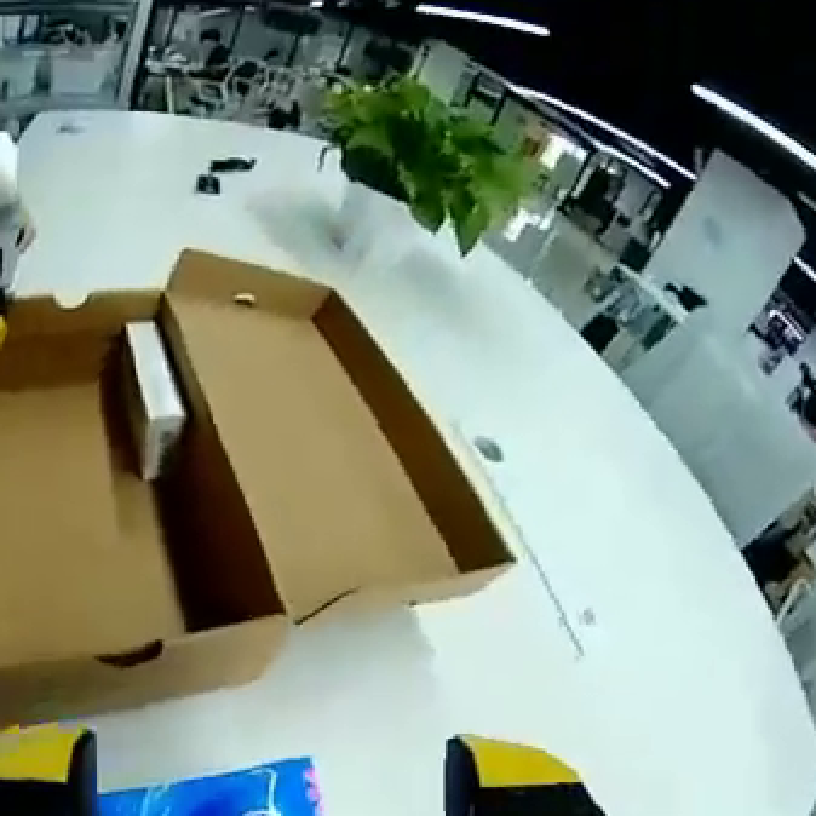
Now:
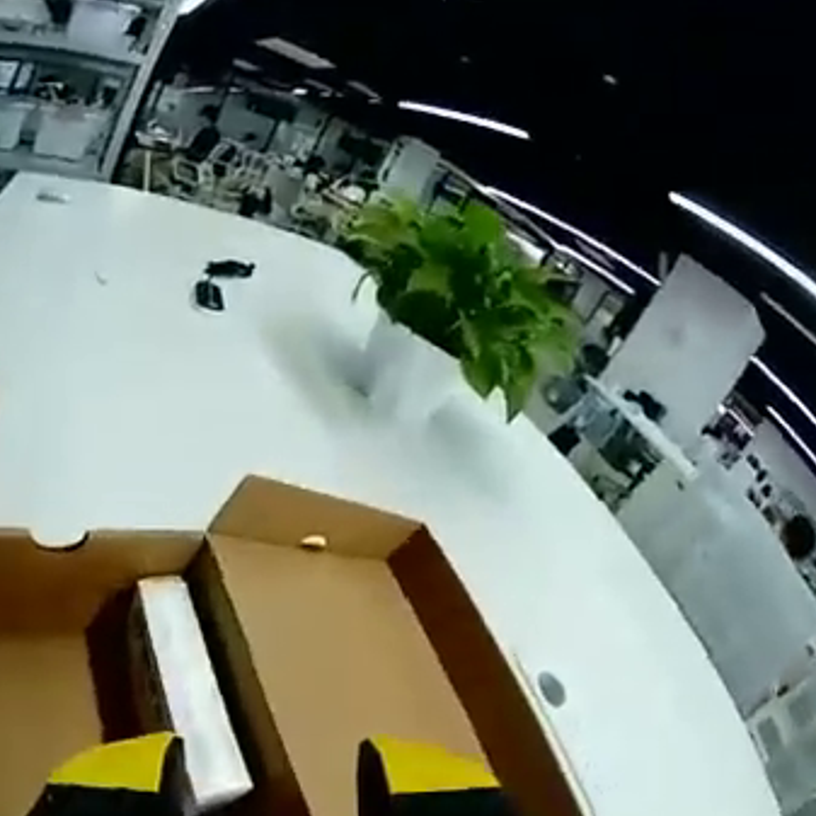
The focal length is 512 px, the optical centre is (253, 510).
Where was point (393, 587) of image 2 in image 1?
[316, 336]
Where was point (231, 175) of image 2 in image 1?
[255, 92]
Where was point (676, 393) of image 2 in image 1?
[717, 288]
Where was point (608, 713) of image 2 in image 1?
[564, 491]
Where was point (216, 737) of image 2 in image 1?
[165, 388]
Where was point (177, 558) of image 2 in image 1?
[148, 308]
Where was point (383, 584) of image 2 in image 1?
[304, 330]
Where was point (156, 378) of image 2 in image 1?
[160, 242]
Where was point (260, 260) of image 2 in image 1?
[261, 156]
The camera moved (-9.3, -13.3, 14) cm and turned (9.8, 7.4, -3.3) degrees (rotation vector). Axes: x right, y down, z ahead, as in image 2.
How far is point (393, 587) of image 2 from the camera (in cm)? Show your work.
Same point in image 1: (316, 336)
Lens distortion: too large to triangulate
Depth ~ 33.6 cm
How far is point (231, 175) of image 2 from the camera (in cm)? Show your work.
Same point in image 1: (255, 92)
Lens distortion: too large to triangulate
Depth ~ 452.9 cm
